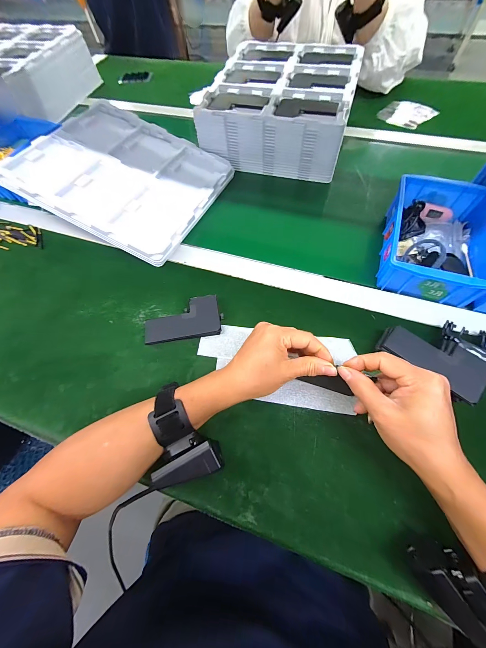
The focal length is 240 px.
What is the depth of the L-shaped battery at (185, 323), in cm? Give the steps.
Opposite edges: (144, 326), (220, 314)
Real size ≈ 11.3 cm
Size in the image = sqrt((220 - 144)^2 + (326 - 314)^2) = 77 px
Depth = focal length * real size / size in the image = 240 * 11.3 / 77 = 35.2 cm
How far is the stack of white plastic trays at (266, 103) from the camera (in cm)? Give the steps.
Opposite edges: (190, 97), (354, 97)
Real size ≈ 36.7 cm
Size in the image = 354 - 190 = 164 px
Depth = focal length * real size / size in the image = 240 * 36.7 / 164 = 53.7 cm
